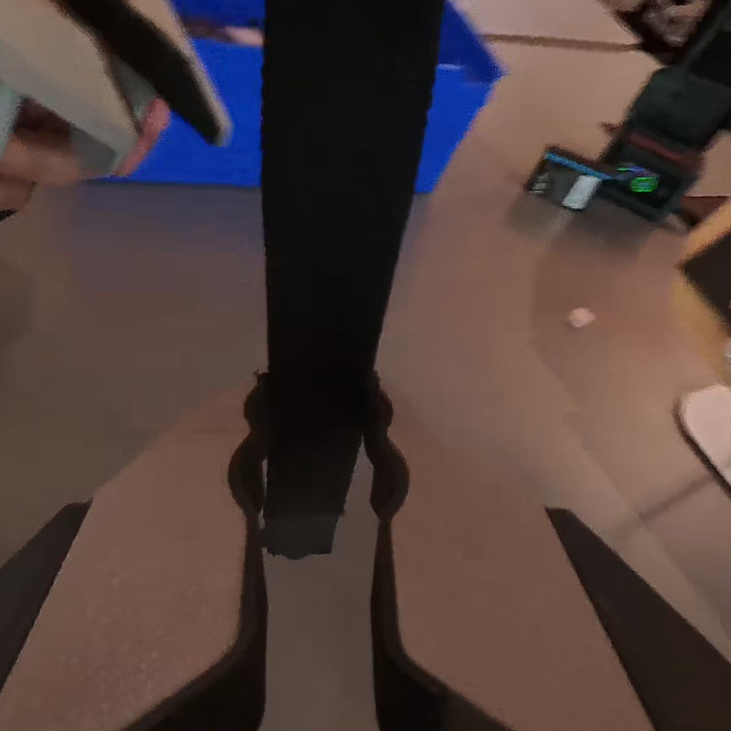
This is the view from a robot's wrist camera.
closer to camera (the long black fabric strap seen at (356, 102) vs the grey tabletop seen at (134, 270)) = long black fabric strap
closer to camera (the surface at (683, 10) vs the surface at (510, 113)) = surface at (510, 113)
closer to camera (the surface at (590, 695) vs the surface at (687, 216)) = surface at (590, 695)
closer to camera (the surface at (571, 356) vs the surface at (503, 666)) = surface at (503, 666)
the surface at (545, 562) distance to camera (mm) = 84
